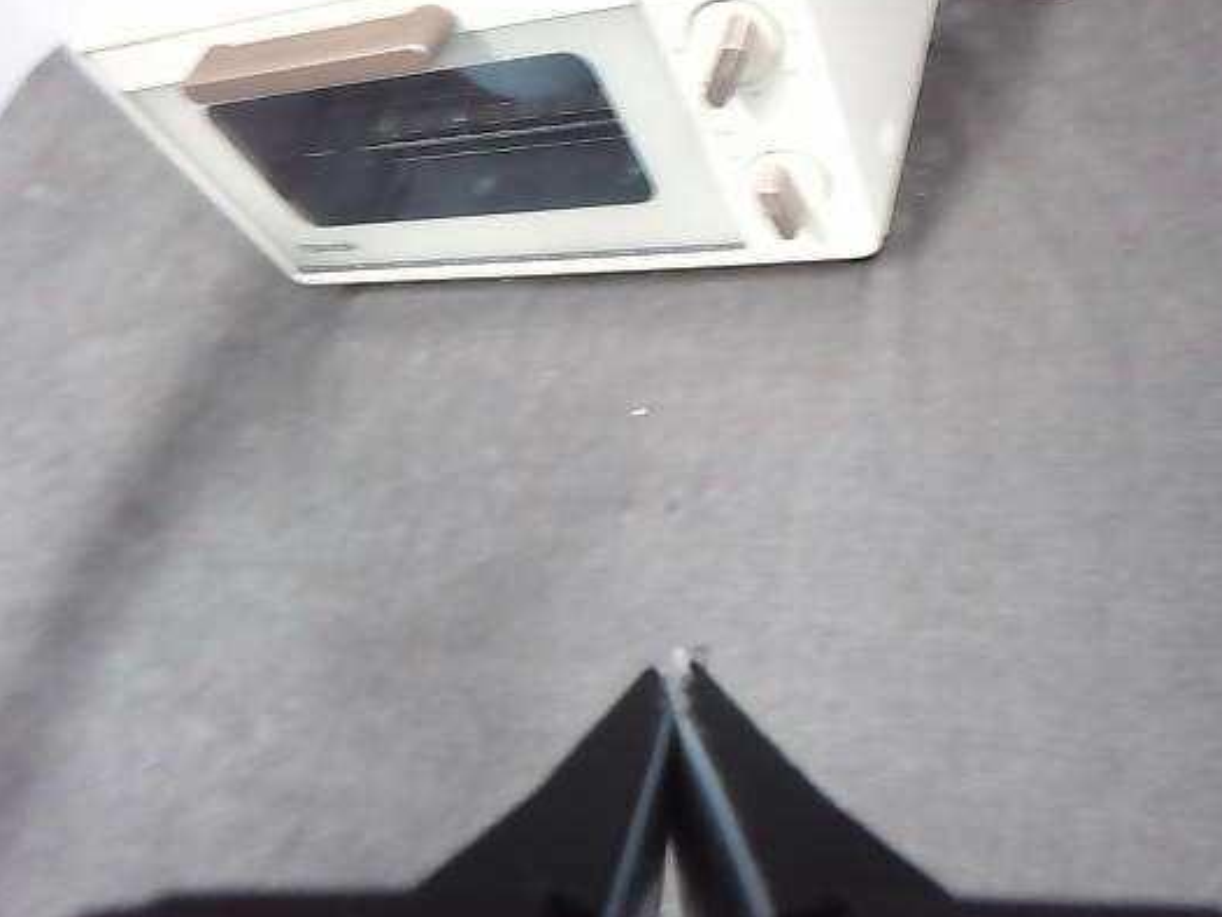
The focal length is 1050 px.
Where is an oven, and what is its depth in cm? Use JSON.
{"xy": [825, 166], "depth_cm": 44.5}
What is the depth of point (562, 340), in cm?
57.0
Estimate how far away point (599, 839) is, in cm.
8.7
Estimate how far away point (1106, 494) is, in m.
0.420
